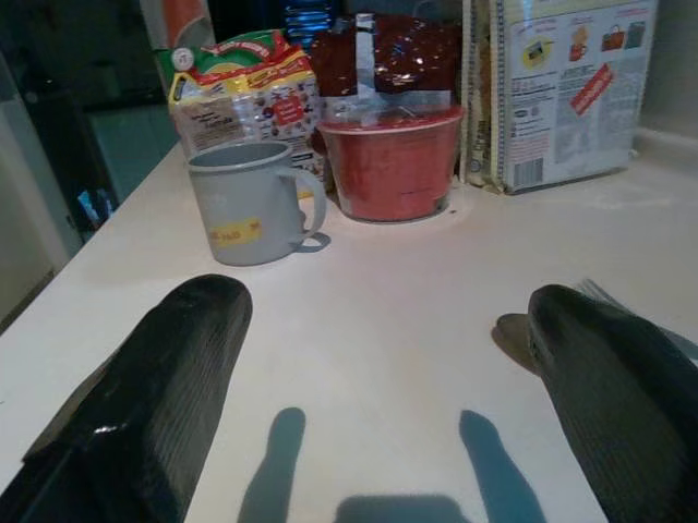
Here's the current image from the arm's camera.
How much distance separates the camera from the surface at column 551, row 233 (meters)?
Roughly 0.337 meters
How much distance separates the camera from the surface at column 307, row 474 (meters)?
Roughly 0.171 meters
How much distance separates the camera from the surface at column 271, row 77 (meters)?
Roughly 0.427 meters
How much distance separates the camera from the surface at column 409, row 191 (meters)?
Roughly 0.371 meters
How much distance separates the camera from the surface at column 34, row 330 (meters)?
Roughly 0.290 meters
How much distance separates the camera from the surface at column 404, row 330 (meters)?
Roughly 0.248 meters
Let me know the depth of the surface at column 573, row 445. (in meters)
Roughly 0.084 meters
